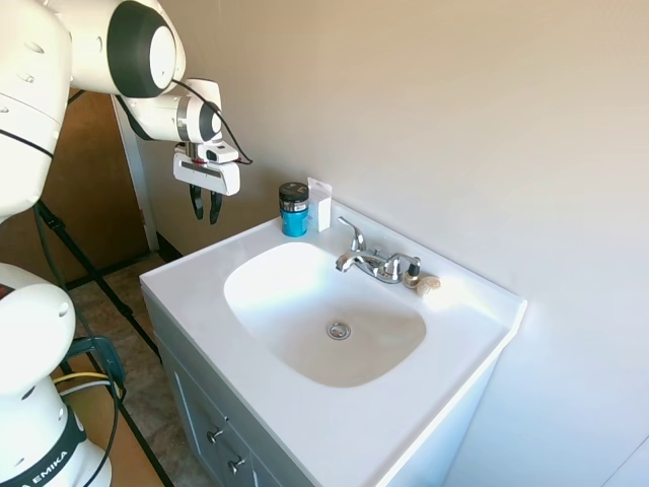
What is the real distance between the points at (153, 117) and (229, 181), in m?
0.210
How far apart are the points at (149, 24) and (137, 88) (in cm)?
6.9
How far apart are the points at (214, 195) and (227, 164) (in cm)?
9.6
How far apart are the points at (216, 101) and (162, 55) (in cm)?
47.4
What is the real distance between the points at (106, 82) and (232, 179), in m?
0.501
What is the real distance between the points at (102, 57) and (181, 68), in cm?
22.1
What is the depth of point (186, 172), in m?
1.013
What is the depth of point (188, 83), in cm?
87.7
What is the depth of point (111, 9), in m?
0.418
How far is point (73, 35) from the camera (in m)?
0.416
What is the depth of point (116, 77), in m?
0.439
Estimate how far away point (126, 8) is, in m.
0.422
